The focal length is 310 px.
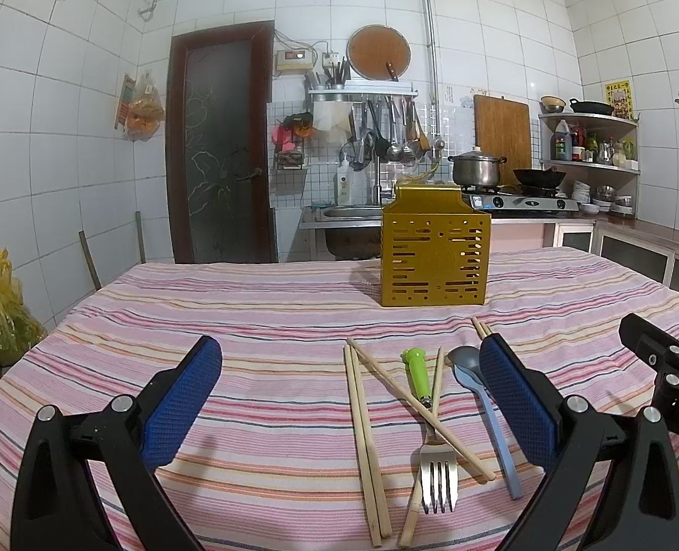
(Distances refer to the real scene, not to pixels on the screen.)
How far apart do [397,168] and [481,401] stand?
1.519 metres

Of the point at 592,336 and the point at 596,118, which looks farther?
the point at 596,118

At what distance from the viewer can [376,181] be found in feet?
5.119

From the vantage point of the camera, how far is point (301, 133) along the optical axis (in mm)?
1489

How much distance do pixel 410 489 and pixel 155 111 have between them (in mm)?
1945

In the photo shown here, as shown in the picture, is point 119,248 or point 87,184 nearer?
point 87,184

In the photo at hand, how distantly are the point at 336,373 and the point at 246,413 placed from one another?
93 millimetres

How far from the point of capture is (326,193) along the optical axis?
5.472 ft

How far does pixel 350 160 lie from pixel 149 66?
4.637 ft

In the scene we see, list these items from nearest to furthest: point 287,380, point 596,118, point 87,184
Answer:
point 287,380
point 87,184
point 596,118

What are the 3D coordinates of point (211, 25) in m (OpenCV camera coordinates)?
(-0.779, -1.458, 1.296)

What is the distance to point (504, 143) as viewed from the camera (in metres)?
1.623

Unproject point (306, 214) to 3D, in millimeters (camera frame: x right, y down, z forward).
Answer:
(-148, -269, 1372)

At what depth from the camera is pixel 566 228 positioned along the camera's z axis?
1246mm

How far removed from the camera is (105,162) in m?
1.230

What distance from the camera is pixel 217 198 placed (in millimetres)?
1657

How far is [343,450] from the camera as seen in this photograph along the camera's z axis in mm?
194

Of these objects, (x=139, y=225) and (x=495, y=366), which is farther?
(x=139, y=225)

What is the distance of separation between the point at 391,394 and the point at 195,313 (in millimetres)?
285

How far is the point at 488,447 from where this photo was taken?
180mm

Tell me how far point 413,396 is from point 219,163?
5.579ft

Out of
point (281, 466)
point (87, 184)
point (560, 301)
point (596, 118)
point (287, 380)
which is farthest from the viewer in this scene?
point (596, 118)

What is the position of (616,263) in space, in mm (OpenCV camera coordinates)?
(589, -10, 474)
